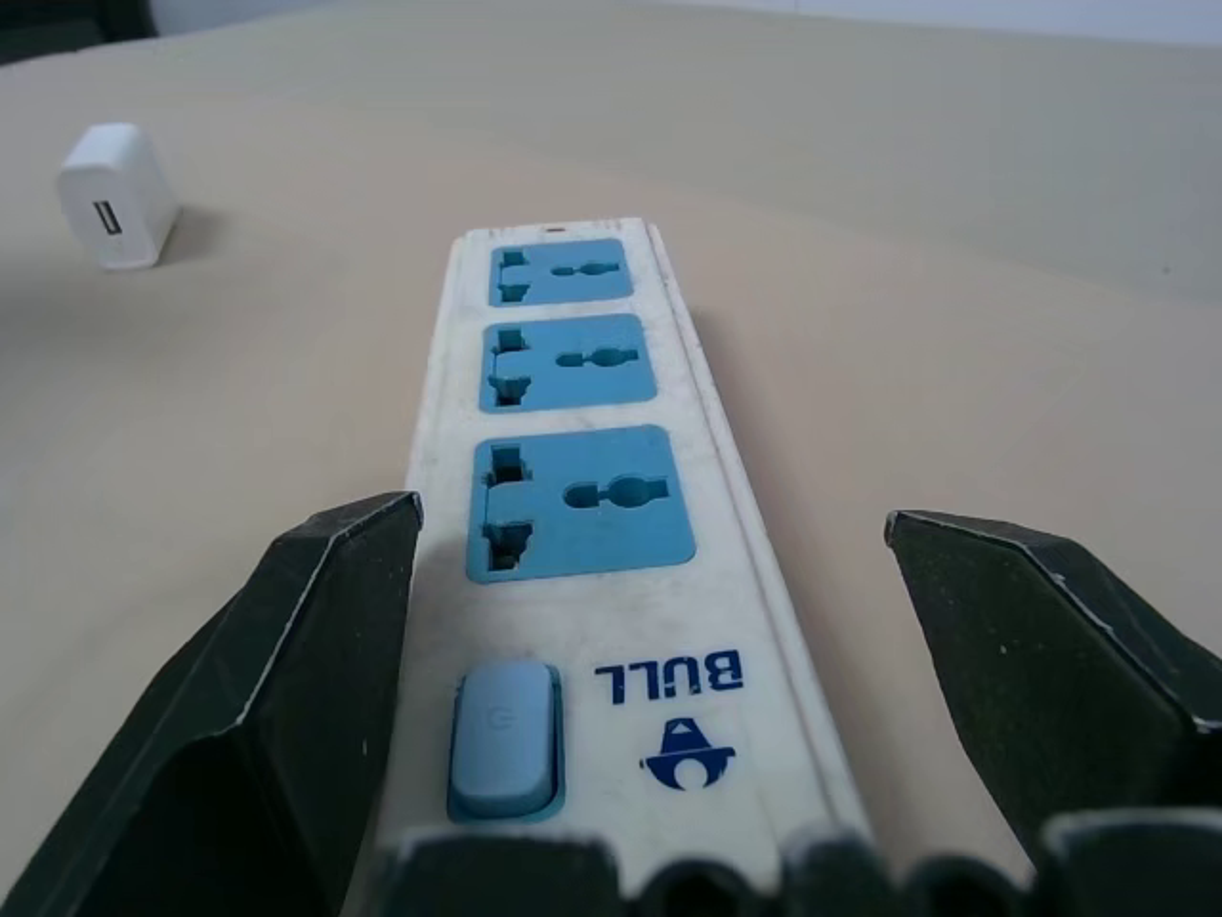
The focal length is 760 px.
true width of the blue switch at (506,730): 1.1 centimetres
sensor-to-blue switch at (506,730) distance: 8.0 centimetres
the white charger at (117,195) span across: 3.8 centimetres
